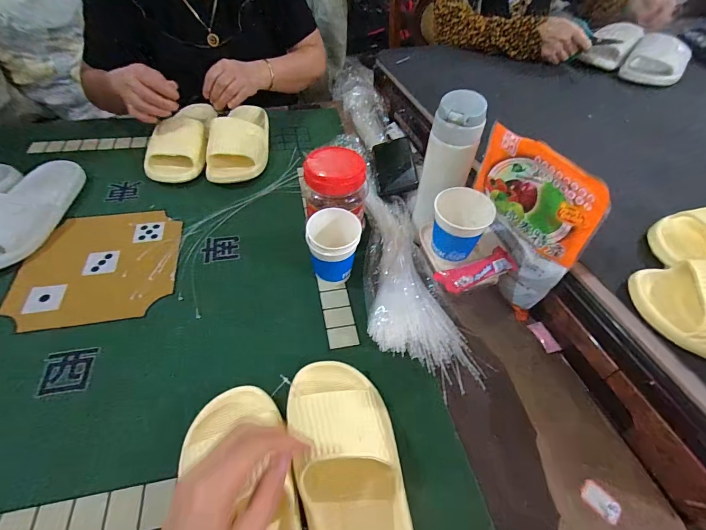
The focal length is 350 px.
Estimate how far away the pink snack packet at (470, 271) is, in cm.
45.2
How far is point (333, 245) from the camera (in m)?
0.456
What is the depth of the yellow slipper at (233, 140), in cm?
70.8
